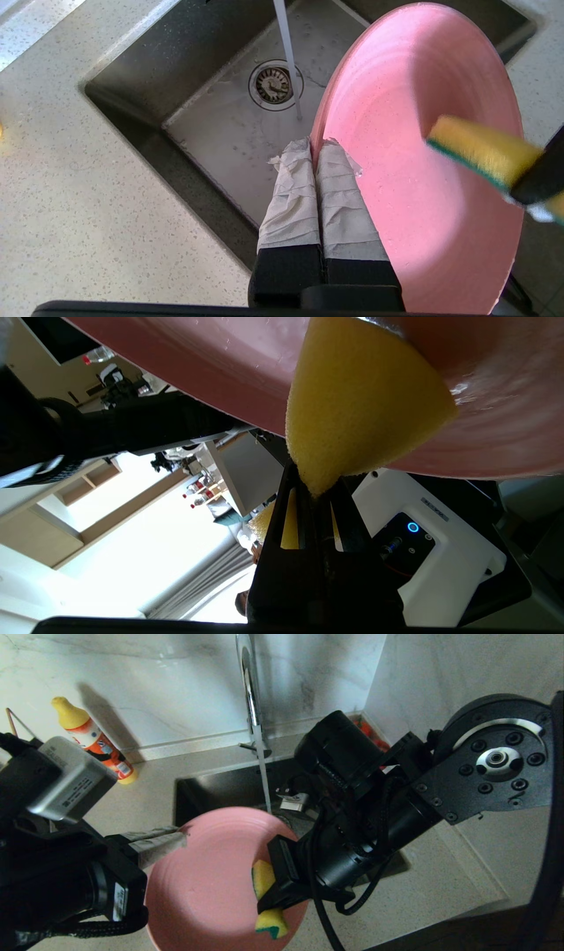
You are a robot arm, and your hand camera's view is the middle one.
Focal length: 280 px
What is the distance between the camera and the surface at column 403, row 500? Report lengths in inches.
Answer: Roughly 13.6 in from the viewpoint.
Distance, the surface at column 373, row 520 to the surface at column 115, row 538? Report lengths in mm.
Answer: Best guess: 3847 mm.
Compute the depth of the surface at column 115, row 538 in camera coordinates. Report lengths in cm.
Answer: 341.0 cm or so.
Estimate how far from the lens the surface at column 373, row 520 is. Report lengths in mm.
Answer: 304 mm, roughly.
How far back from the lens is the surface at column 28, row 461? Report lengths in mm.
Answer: Depth: 135 mm.
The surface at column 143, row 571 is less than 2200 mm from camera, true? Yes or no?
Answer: no
